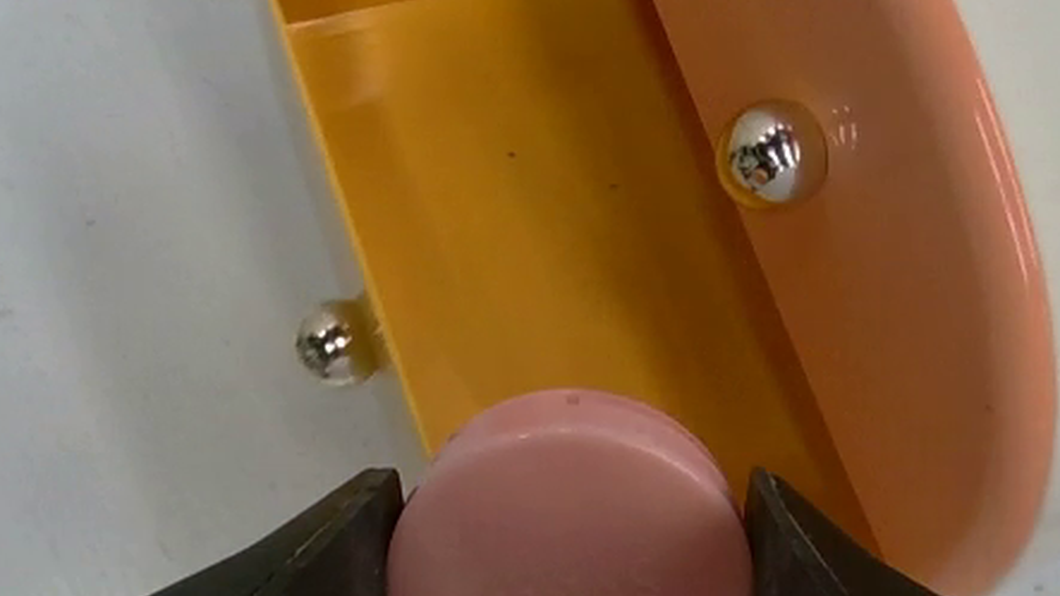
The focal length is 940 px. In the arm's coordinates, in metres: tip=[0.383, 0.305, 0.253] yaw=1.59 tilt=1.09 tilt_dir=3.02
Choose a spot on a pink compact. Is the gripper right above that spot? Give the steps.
Pink compact: pixel (570, 563)
Spot straight below the gripper: (573, 494)
Gap right in the image ≈ -0.003 m
Gap up in the image ≈ -0.011 m
Image right, in the arm's axes = (cos(yaw), sin(yaw)) = (cos(1.59), sin(1.59)) = (-0.019, 1.000)
Image up, in the arm's axes = (-sin(yaw), cos(yaw)) = (-1.000, -0.019)
Move = gap right * image right + gap up * image up = -0.003 * (-0.019, 1.000) + (-0.011) * (-1.000, -0.019) = (0.011, -0.003) m
Target = tip + move = (0.383, 0.305) + (0.011, -0.003) = (0.394, 0.302) m
Length of the move = sqrt(0.011^2 + (-0.003)^2) = 0.011 m
Lined up (within 0.02 m)? 0.011 < 0.02, so yes
